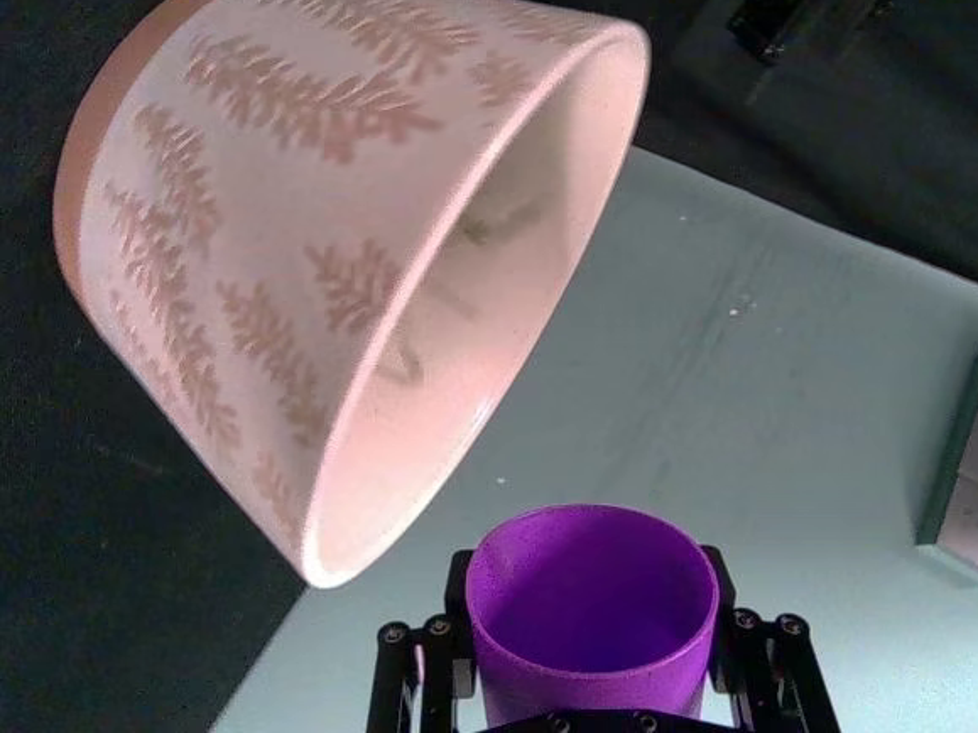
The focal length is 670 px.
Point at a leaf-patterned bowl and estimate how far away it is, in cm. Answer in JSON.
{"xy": [335, 179], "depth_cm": 9.9}
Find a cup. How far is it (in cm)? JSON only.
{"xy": [592, 598], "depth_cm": 16.4}
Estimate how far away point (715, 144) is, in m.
0.792
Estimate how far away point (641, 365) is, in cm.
79.2
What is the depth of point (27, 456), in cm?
16.1
